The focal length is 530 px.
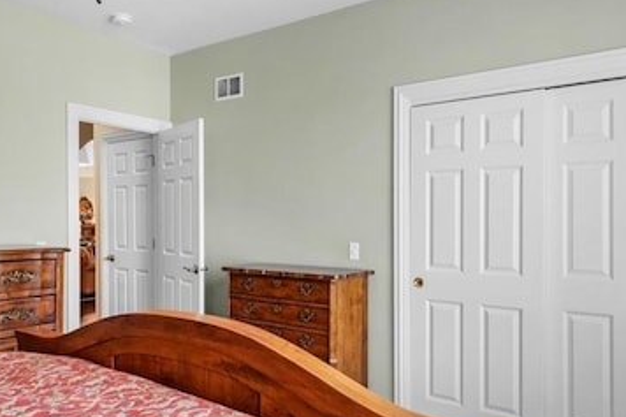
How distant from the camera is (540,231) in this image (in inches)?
115

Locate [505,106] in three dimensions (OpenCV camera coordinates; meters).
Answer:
(1.07, -0.57, 3.04)

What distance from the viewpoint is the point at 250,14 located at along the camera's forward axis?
12.1 ft

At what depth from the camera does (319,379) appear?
1268 millimetres

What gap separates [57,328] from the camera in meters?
3.01

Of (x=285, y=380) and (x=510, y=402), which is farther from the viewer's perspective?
(x=510, y=402)

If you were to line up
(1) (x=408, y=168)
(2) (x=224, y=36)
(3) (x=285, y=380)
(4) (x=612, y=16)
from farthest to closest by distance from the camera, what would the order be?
1. (2) (x=224, y=36)
2. (1) (x=408, y=168)
3. (4) (x=612, y=16)
4. (3) (x=285, y=380)

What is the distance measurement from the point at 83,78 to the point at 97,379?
2903mm

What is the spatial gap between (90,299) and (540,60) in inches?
254

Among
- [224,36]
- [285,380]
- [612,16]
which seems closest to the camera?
[285,380]

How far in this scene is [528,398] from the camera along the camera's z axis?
2.92 meters

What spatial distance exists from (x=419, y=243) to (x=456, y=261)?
0.25 m

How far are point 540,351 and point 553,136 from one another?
1.15 meters

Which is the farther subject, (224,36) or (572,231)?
(224,36)

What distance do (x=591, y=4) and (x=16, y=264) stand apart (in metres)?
3.34

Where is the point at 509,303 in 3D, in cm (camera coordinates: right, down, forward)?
(108, 53, 300)

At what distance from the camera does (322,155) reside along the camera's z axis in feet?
12.1

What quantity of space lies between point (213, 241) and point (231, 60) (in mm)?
1422

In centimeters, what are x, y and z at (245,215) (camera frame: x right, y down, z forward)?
(-52, 6, 404)

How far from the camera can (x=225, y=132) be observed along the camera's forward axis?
4170 millimetres

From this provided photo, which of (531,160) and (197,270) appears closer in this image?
(531,160)

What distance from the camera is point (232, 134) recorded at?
4130 mm

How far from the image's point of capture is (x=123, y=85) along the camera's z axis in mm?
4121
